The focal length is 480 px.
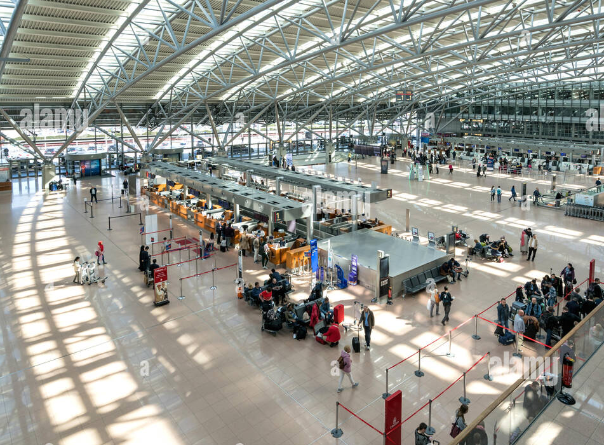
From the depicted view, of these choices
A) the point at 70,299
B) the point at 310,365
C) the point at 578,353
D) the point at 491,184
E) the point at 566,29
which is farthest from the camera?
the point at 491,184

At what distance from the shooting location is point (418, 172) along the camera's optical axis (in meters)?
42.4

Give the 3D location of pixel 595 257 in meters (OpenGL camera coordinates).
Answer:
(11.99, -1.44, -18.57)

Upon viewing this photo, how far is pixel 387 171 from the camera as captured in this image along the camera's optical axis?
45.5m

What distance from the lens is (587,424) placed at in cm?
677

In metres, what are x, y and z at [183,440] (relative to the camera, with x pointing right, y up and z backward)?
(-2.12, -3.91, -8.61)

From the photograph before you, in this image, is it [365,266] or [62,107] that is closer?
[365,266]

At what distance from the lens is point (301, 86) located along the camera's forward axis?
37699 millimetres

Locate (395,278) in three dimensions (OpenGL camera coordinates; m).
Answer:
(3.04, -1.81, -15.18)

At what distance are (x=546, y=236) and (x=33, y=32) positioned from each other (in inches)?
1000

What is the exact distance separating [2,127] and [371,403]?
139 feet

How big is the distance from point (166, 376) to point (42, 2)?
16.2m

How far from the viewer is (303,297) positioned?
15459 mm

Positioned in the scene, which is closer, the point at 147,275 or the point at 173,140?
the point at 147,275

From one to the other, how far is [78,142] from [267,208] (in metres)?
34.3

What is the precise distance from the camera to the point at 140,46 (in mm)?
23136

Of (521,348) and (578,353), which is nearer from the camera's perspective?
(578,353)

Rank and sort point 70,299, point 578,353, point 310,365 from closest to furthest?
point 578,353 < point 310,365 < point 70,299

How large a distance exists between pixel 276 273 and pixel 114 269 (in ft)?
22.2

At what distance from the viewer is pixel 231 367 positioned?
11151 mm

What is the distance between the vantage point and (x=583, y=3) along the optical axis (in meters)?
19.5

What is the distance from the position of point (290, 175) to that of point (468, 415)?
18.9 m

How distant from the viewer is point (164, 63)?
22581 mm
